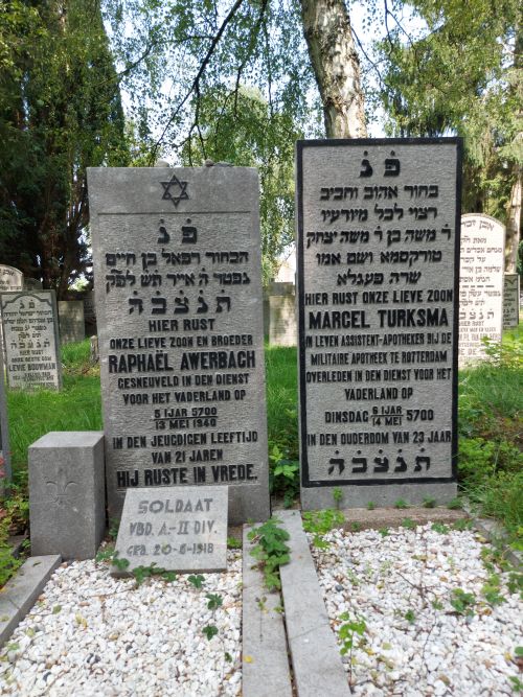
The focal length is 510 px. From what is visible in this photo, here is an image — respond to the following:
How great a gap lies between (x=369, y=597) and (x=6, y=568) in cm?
196

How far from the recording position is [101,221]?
3.32 m

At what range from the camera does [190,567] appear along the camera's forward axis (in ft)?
9.61

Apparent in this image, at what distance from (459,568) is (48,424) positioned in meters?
4.18

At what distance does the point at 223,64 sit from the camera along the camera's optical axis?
11391mm

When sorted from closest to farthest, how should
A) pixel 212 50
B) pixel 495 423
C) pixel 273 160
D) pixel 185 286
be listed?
pixel 185 286, pixel 495 423, pixel 212 50, pixel 273 160

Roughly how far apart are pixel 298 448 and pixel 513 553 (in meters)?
1.65

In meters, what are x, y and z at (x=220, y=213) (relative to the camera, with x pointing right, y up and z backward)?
(-0.27, 0.89, -3.38)

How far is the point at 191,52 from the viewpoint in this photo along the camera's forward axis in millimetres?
11016

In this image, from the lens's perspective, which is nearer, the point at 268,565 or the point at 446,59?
the point at 268,565

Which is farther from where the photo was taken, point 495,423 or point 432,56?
point 432,56

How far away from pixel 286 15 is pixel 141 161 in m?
4.58

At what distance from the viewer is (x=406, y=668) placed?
209 centimetres

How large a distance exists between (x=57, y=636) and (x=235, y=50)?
11.5 m

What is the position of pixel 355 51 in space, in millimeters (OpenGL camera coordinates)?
(1169, 3708, -6402)

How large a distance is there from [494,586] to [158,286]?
2593mm

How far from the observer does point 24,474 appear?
12.4 feet

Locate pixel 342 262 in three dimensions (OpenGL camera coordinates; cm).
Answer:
(55, 58, -348)

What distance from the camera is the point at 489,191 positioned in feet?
60.1

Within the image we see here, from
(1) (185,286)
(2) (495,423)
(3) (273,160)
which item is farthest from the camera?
(3) (273,160)

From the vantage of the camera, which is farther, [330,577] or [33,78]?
[33,78]

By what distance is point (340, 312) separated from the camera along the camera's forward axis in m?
3.52

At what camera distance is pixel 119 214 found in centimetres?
332
